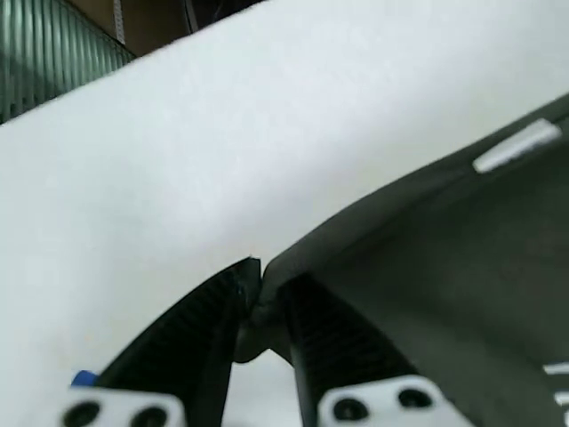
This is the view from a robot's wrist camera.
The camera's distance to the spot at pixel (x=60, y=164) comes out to 10.0 inches.
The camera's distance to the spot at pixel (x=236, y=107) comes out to 8.8 inches.
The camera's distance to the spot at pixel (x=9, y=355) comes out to 9.2 inches.
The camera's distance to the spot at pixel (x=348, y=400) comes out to 2.9 inches.
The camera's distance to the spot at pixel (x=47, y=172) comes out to 10.1 inches.
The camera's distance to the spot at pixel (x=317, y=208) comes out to 7.7 inches.
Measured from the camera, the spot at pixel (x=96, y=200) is 9.4 inches away.
